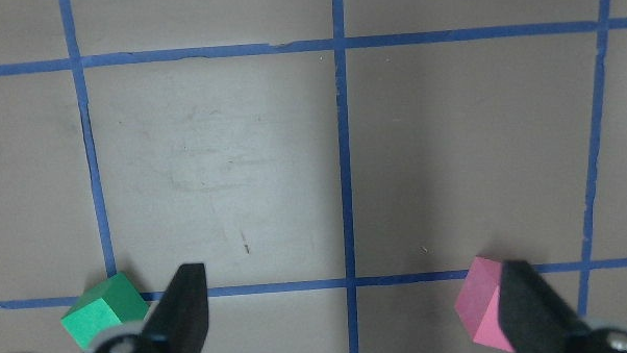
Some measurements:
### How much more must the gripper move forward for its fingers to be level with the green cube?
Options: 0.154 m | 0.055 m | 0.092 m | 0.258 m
0.258 m

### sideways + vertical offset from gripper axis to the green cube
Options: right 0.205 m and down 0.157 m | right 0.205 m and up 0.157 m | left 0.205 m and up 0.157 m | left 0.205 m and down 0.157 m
left 0.205 m and down 0.157 m

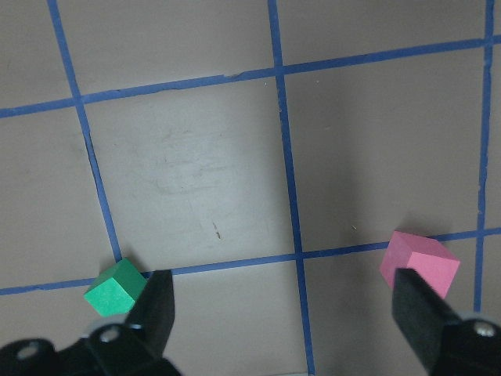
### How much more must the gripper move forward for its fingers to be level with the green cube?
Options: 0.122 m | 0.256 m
0.256 m

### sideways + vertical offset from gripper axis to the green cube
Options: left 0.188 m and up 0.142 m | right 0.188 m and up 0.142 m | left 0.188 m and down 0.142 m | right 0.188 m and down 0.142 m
left 0.188 m and down 0.142 m

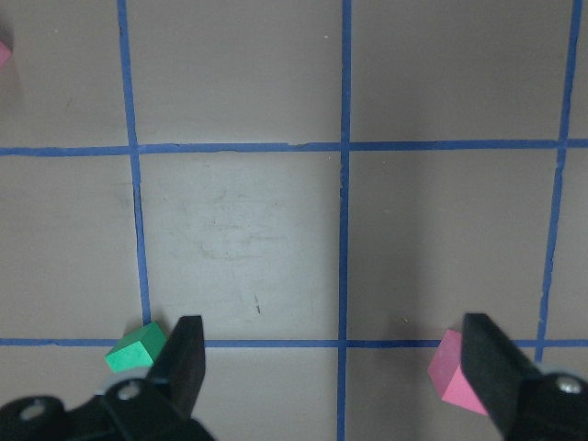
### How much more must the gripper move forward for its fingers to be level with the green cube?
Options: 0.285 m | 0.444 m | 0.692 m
0.285 m

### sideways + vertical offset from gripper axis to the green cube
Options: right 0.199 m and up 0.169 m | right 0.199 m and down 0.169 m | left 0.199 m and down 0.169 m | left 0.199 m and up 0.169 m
left 0.199 m and down 0.169 m

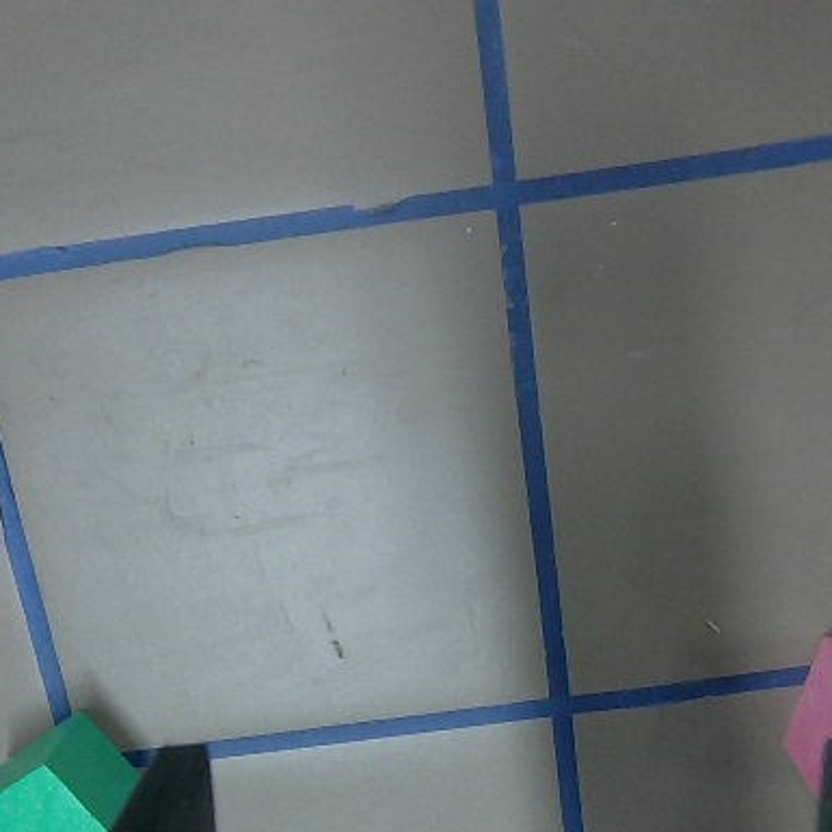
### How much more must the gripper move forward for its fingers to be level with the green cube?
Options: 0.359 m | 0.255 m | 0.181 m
0.255 m

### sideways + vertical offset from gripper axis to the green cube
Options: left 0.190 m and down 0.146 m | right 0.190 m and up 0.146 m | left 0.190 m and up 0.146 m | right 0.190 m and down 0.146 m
left 0.190 m and down 0.146 m

